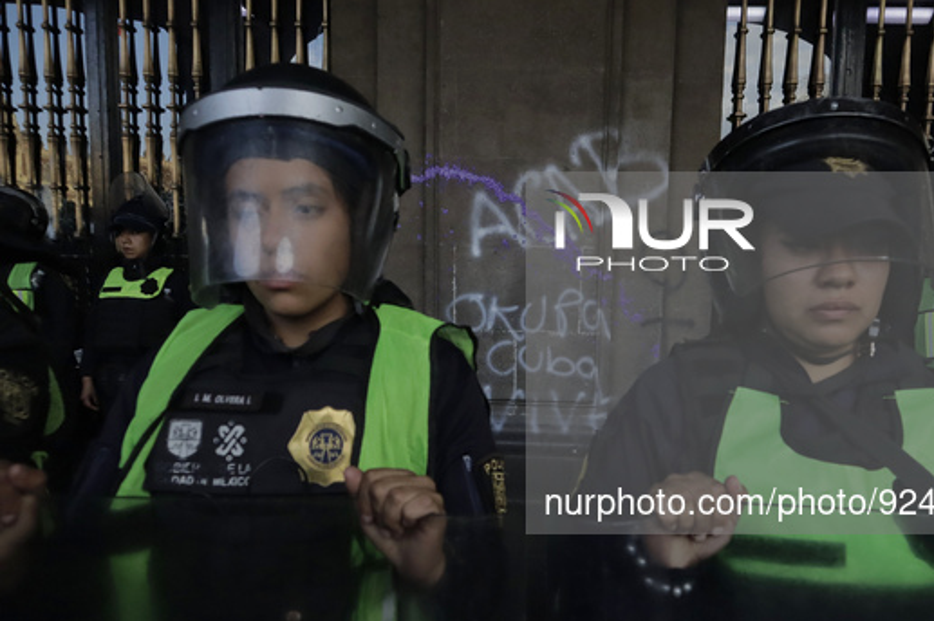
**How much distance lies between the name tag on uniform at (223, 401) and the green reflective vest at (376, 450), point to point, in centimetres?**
Approximately 20.7 cm.

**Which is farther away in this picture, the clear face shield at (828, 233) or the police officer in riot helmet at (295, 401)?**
It would be the police officer in riot helmet.

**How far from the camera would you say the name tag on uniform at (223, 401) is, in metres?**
Roughly 1.078 m from the viewpoint.

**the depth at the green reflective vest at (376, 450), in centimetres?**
Depth: 106.5 cm.

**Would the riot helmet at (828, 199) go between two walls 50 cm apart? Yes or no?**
yes

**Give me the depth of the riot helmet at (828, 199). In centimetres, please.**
87.6 cm, roughly.

